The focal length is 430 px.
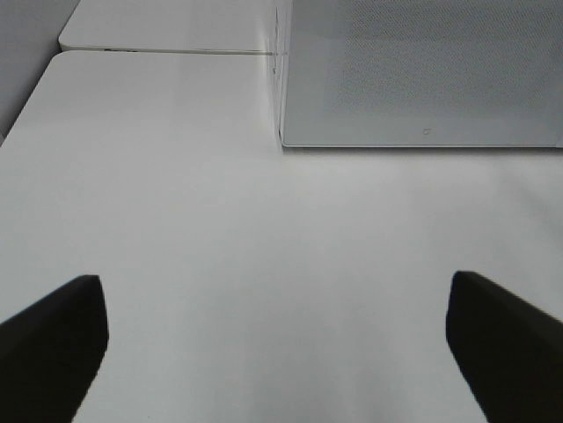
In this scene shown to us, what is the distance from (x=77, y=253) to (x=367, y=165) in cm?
32.9

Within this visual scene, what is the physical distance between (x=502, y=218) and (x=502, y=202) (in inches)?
0.95

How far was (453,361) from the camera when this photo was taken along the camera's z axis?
14.22 inches

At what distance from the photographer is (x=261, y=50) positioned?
2.287ft

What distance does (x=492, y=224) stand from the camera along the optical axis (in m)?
0.460

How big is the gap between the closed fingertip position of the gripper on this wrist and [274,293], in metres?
0.288

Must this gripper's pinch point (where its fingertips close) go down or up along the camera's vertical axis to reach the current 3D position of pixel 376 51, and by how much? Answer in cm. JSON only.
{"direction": "up", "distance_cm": 17.1}

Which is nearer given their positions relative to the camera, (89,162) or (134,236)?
(134,236)

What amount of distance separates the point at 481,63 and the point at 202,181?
1.056 feet

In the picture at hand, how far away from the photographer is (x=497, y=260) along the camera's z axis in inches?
16.88

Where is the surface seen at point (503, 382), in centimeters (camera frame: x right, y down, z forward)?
(4.9, 4.2, 9.7)

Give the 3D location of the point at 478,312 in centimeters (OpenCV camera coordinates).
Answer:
(4.8, 2.9, 10.5)

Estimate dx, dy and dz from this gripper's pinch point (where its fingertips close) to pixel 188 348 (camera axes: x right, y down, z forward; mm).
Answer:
(-76, 99, 245)

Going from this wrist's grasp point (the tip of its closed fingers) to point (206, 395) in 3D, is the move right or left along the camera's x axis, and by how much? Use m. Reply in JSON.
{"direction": "left", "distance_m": 0.057}

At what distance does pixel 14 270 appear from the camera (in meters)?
0.415

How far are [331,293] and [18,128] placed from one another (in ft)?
1.468

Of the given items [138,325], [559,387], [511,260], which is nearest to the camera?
[559,387]

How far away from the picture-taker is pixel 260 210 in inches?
18.54

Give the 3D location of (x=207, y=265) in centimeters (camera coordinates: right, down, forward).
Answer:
(-7.1, 7.1, 42.2)

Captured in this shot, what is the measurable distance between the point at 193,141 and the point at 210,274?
19.8cm

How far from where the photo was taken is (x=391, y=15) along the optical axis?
0.407 m

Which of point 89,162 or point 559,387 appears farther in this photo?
point 89,162

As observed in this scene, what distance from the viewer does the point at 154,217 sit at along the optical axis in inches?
18.21

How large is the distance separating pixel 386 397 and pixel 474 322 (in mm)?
269

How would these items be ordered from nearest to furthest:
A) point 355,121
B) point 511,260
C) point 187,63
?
point 511,260 < point 355,121 < point 187,63

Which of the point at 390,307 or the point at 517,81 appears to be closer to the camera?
the point at 390,307

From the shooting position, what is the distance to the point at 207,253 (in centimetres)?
43.2
